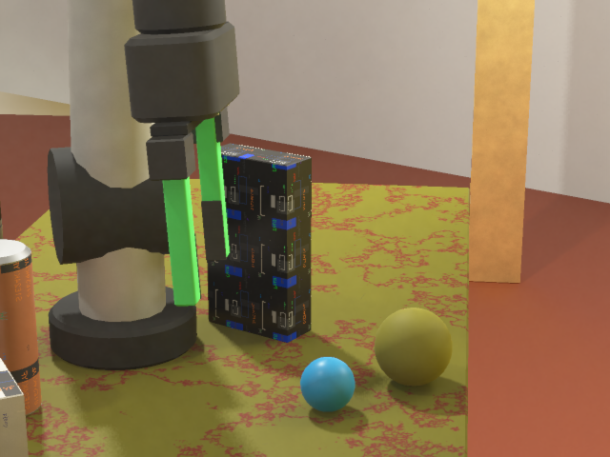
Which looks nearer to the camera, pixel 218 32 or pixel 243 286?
pixel 218 32

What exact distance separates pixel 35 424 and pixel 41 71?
5017 millimetres

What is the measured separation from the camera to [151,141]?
2.297ft

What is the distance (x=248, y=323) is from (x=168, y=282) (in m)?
0.162

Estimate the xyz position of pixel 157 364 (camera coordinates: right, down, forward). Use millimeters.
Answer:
(-126, 116, 1088)

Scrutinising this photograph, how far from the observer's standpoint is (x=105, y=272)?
3.539 ft

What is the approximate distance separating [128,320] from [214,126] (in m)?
0.332

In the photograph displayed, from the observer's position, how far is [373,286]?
1.278m

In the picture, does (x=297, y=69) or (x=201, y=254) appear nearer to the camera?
(x=201, y=254)

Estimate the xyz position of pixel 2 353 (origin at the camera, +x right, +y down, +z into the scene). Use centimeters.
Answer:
(-22.8, 9.5, 96.4)

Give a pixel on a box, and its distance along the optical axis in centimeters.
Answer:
(264, 245), 112.3 centimeters

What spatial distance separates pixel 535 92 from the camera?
4.293 meters

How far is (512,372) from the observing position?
2901 millimetres

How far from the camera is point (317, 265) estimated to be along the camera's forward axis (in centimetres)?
134.0

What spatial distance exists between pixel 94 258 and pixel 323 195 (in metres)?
0.559

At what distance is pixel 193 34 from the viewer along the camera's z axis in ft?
2.339

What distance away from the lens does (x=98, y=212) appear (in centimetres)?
104.6

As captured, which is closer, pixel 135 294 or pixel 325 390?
pixel 325 390
